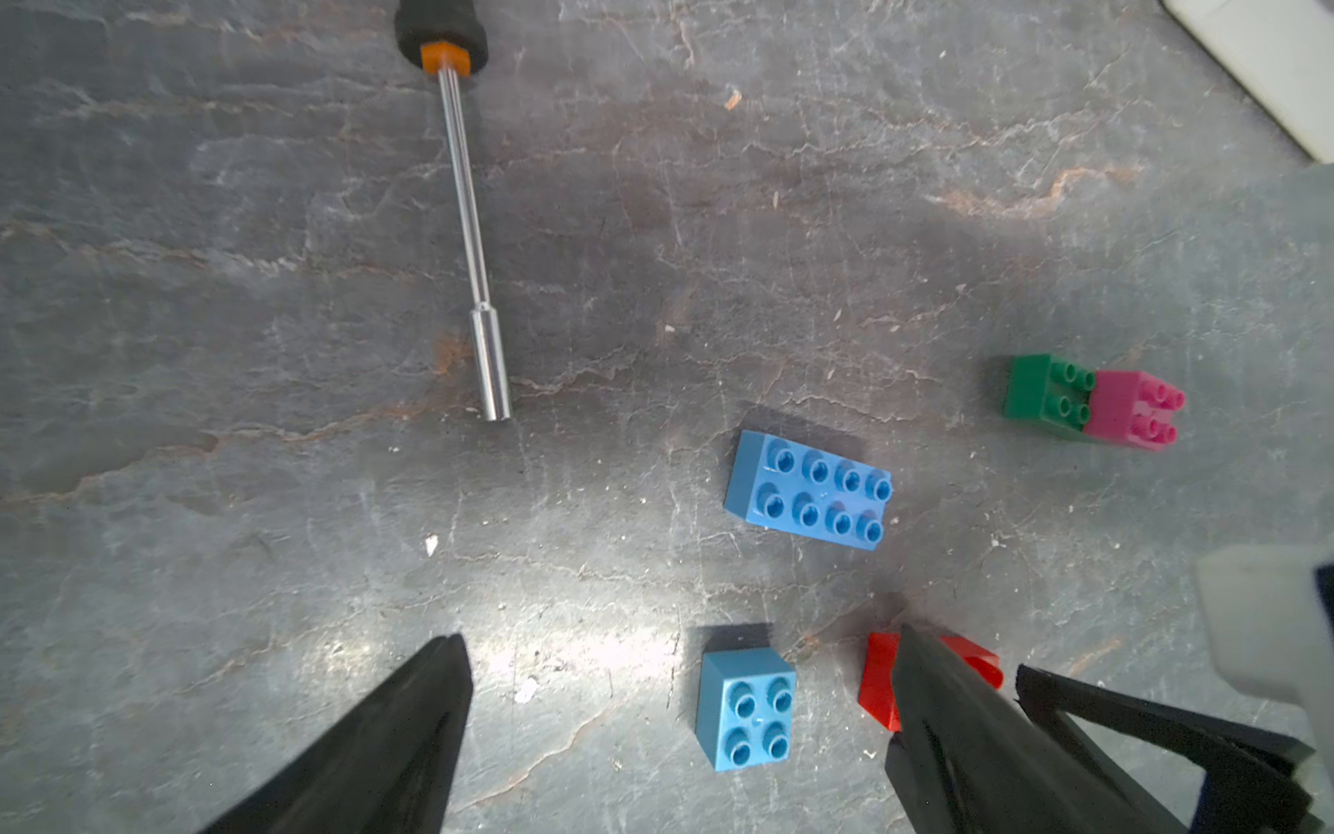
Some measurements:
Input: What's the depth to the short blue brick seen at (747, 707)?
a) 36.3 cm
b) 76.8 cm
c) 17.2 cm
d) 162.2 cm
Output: c) 17.2 cm
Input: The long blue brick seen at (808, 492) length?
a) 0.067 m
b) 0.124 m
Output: a) 0.067 m
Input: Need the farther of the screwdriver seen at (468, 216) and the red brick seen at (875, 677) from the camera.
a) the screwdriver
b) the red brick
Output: b) the red brick
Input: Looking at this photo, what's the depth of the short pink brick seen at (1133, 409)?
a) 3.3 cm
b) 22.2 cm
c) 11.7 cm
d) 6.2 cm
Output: b) 22.2 cm
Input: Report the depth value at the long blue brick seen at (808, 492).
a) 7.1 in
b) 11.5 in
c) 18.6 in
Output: a) 7.1 in
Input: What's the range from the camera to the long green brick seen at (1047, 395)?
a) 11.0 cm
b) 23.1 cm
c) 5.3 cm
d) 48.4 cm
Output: b) 23.1 cm
